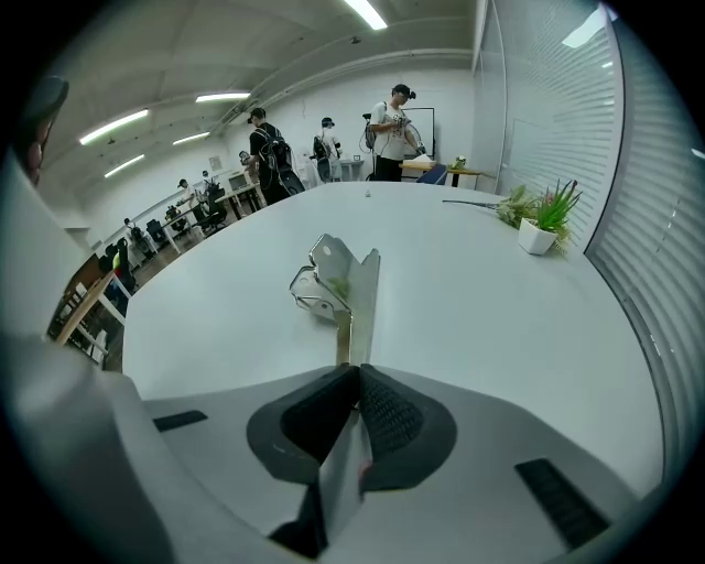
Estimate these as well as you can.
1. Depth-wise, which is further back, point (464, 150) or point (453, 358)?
Point (464, 150).
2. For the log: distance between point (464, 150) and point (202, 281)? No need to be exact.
Approx. 386 cm.
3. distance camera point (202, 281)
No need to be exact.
Approx. 24 cm.
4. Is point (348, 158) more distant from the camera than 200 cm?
Yes.
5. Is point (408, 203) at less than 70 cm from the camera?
Yes.
